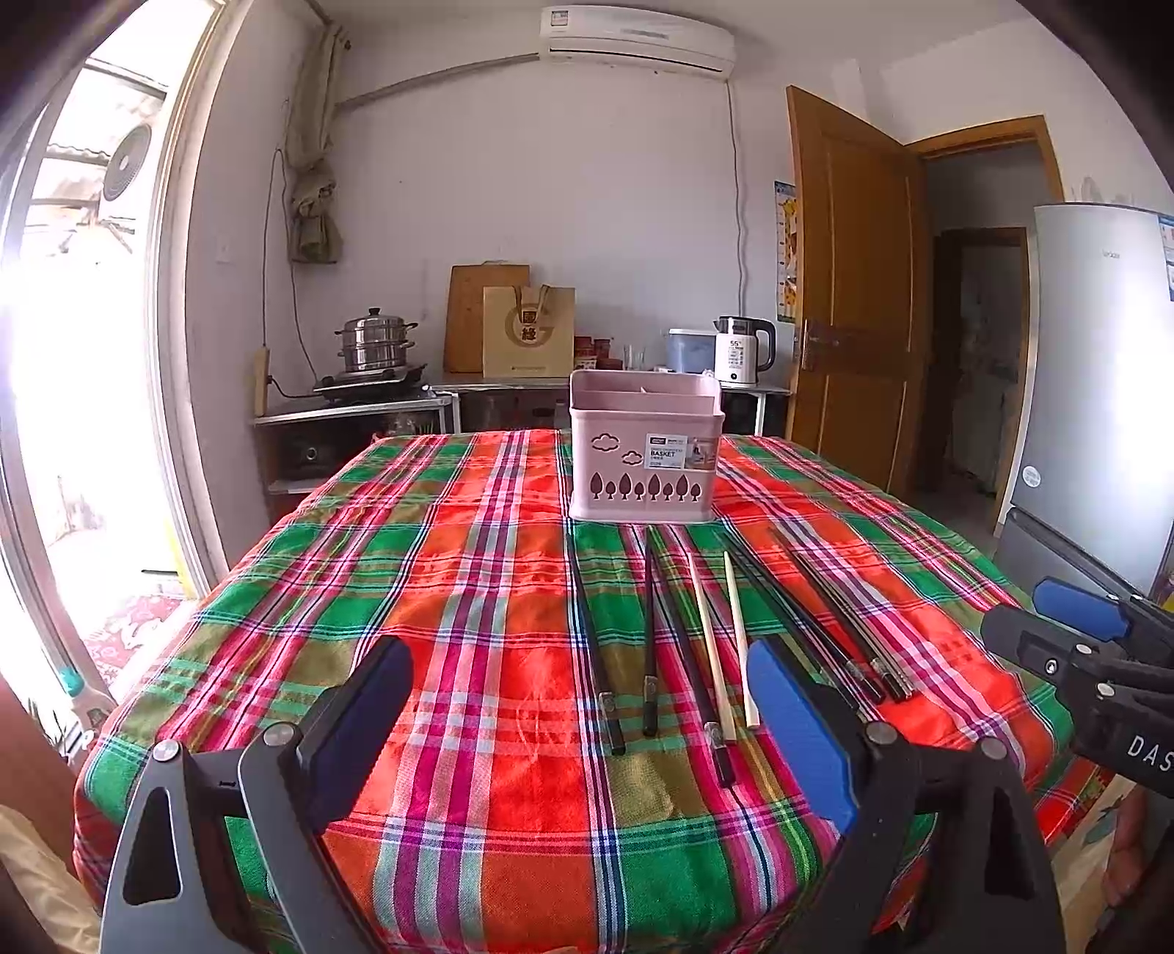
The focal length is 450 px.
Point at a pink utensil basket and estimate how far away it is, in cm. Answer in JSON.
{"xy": [646, 432], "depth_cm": 41.3}
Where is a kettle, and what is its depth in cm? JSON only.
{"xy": [735, 359], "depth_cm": 135.0}
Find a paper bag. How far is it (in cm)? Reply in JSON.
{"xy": [527, 339], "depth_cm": 143.8}
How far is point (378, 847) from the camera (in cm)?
13.2
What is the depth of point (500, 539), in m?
0.399
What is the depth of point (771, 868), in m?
0.127
